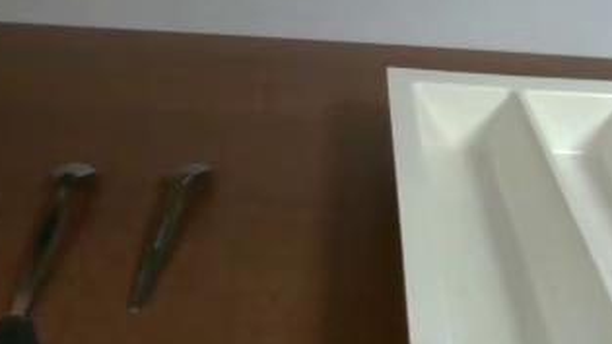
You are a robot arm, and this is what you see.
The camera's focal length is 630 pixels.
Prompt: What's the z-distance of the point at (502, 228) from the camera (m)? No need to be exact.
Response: Approximately 0.40 metres.

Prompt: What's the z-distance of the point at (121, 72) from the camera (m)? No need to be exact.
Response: Approximately 0.55 metres.

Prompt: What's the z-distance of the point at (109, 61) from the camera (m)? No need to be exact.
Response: Approximately 0.57 metres.

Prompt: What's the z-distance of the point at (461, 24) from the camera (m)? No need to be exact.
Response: Approximately 0.60 metres.

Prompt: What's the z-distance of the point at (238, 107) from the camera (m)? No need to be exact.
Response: Approximately 0.50 metres.

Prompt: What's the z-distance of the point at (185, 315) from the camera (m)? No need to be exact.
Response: Approximately 0.33 metres.

